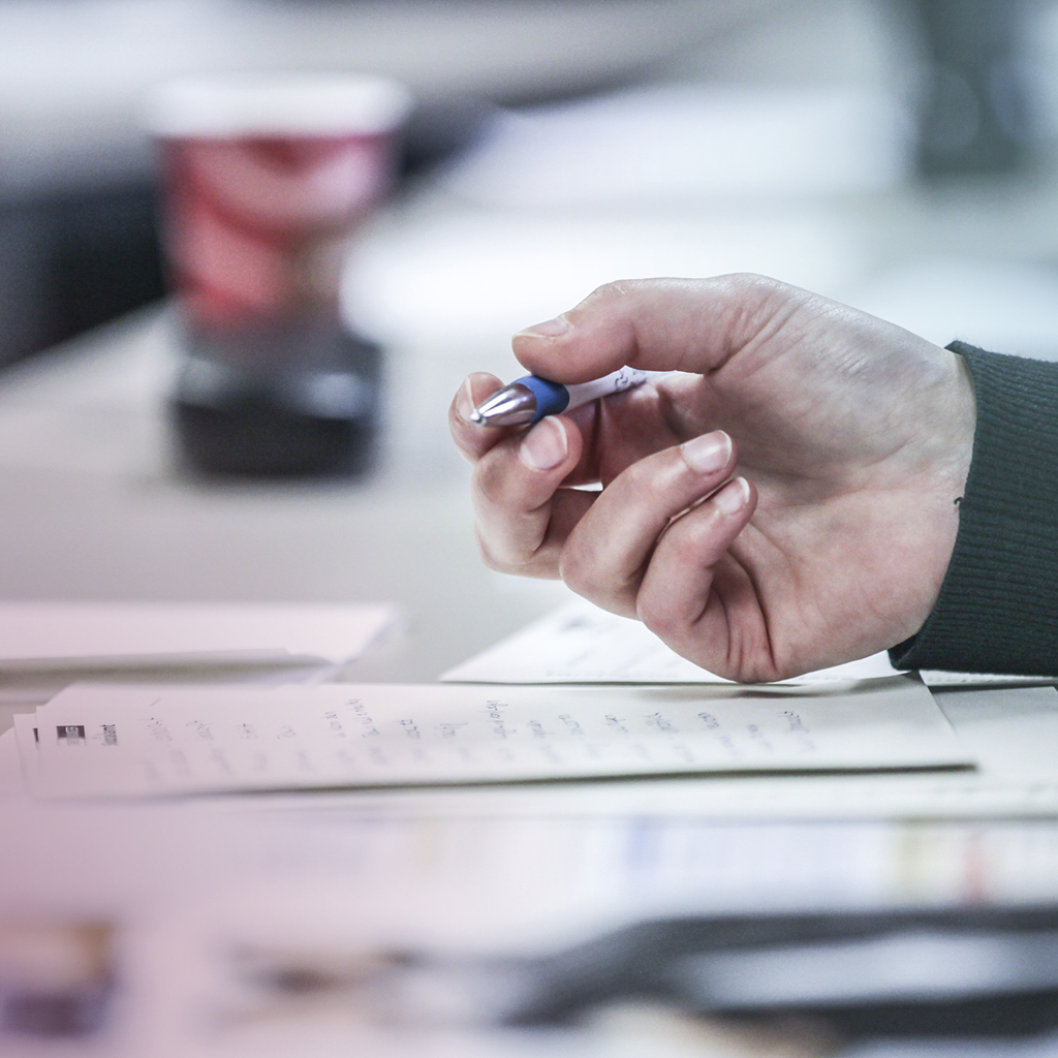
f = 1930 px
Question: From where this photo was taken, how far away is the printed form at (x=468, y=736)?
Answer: about 39.9 cm

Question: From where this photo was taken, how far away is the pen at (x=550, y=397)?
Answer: about 43.7 cm

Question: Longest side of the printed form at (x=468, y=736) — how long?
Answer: about 19.1 cm

